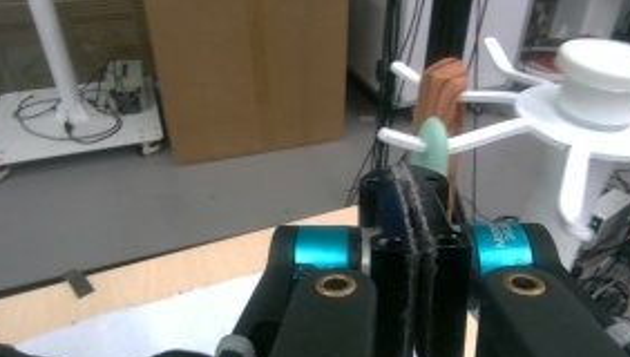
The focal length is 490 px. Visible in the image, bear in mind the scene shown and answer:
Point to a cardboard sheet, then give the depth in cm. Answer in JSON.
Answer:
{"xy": [244, 32], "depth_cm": 182.5}

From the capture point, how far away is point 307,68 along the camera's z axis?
198.7cm

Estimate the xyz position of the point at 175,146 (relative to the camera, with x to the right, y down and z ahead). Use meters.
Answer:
(-0.551, -0.128, 1.975)

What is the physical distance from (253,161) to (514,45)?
4.790ft

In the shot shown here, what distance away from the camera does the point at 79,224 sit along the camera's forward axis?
1.717 meters

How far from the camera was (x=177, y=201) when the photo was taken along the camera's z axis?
5.955 ft

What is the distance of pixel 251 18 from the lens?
1.806m

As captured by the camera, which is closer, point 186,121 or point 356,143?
point 186,121

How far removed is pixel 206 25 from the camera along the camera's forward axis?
1.767 meters

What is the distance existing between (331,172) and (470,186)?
56.6 cm

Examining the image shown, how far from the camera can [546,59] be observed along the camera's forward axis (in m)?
2.632

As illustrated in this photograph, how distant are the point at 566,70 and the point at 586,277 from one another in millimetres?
1611

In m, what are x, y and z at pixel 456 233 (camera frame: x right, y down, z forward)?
(0.025, 0.009, 0.082)

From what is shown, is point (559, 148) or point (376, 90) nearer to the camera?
point (559, 148)

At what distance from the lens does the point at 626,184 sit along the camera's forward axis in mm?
1914

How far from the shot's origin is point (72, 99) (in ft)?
6.941

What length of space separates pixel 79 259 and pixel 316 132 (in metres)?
1.060

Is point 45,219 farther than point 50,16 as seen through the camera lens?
No

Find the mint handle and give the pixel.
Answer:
(430, 146)
